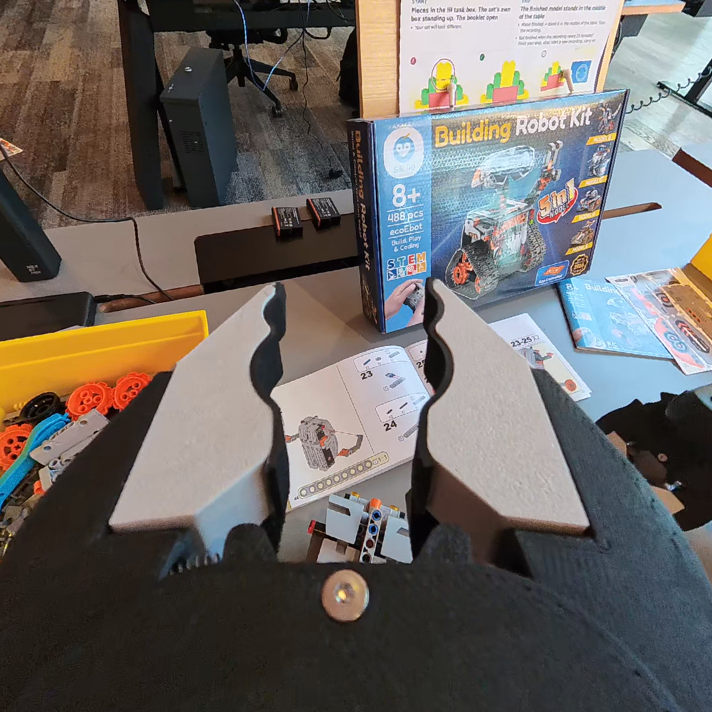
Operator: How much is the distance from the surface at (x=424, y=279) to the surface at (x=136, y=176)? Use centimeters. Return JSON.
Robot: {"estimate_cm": 166.1}
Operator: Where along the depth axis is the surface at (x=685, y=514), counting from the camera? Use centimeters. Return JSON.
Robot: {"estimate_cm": 31.2}
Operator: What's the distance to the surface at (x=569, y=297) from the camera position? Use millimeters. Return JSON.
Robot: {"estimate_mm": 536}
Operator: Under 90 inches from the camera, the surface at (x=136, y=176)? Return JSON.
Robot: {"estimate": true}
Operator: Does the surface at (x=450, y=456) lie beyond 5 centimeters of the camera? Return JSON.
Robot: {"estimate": true}
